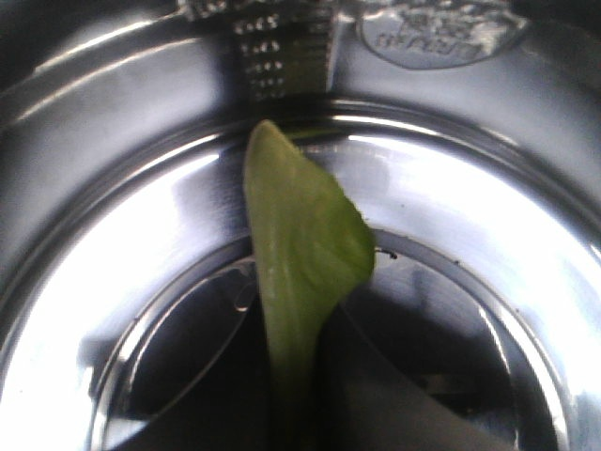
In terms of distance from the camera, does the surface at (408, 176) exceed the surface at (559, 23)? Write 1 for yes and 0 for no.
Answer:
1
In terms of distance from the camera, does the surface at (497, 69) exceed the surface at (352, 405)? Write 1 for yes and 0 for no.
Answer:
1
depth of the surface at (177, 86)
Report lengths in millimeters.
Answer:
109 millimetres
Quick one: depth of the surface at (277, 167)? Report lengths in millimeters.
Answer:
102 millimetres
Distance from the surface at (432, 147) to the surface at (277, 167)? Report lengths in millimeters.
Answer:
45 millimetres
